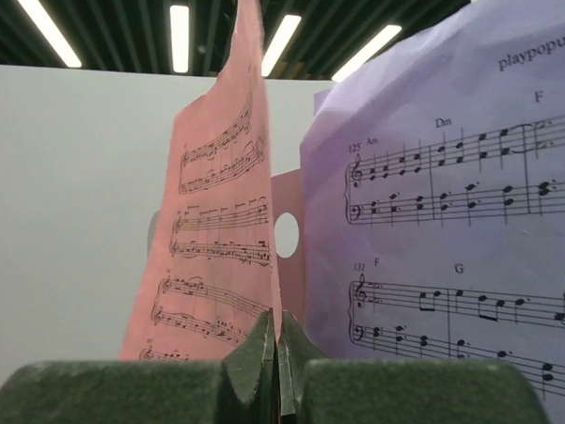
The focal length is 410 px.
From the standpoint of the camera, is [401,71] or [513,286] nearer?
[513,286]

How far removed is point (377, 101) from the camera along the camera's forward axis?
134mm

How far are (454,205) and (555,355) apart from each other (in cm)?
4.2

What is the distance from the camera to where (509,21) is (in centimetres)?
9.9

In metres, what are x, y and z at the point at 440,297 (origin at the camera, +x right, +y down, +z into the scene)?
(0.044, 0.024, 0.112)

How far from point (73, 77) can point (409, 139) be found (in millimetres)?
614

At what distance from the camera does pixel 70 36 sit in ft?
8.816

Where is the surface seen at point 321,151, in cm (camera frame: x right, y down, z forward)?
(1.5, -2.3, 15.6)

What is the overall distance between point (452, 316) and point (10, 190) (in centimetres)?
64.8

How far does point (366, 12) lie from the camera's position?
8.445ft

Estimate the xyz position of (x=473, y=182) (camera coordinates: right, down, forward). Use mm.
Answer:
(50, -8, 106)

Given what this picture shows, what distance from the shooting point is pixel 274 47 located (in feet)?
9.444

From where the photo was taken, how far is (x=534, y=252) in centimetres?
9.2

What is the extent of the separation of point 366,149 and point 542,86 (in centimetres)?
5.5

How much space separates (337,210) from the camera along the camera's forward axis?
0.148 metres

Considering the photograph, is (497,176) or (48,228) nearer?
(497,176)

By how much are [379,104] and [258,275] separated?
2.75 inches

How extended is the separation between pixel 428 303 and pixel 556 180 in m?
0.046

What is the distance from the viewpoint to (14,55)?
2.902 m

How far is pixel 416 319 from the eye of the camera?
0.386 ft

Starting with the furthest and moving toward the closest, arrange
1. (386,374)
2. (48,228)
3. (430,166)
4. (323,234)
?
(48,228) > (323,234) > (430,166) > (386,374)

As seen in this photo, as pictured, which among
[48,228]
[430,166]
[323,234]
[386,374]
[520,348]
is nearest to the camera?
[386,374]

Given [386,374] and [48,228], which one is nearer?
[386,374]
